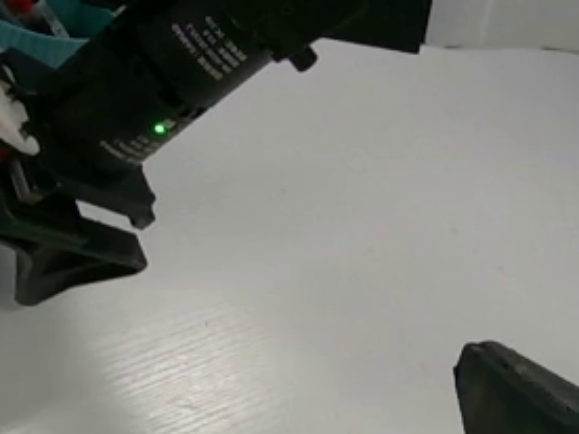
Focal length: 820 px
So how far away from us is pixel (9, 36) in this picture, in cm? 44.4 cm
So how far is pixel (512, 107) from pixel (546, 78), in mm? 77 mm
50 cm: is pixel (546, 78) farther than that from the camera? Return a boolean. true
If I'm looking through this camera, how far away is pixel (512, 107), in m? 0.751 m
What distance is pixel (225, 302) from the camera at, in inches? 19.8 in
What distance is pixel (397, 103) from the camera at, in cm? 69.0 cm
